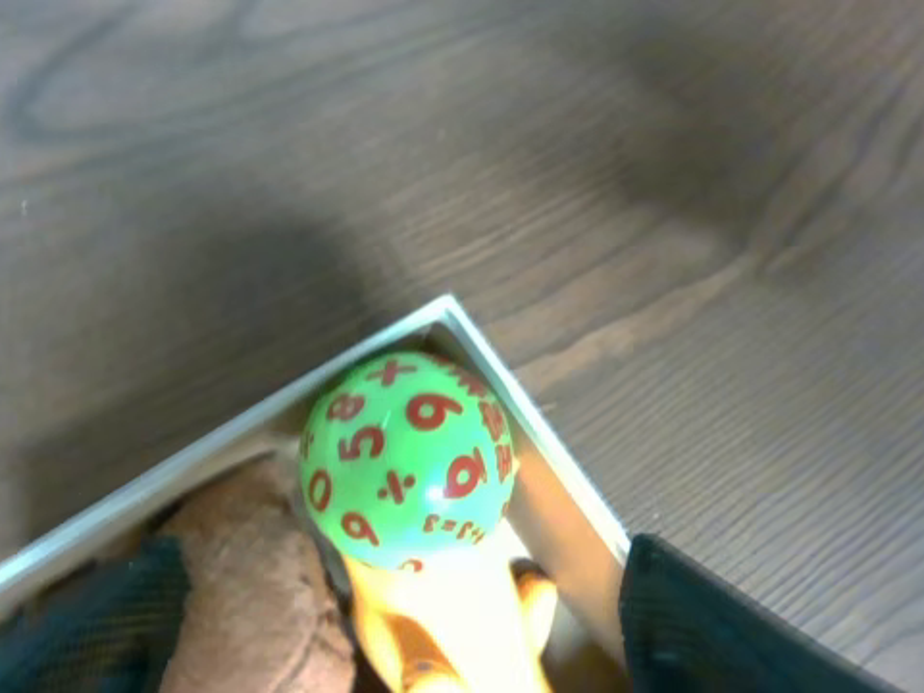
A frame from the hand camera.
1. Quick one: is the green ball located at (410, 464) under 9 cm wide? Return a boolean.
true
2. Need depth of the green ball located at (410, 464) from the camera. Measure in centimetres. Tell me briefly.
16.1 cm.
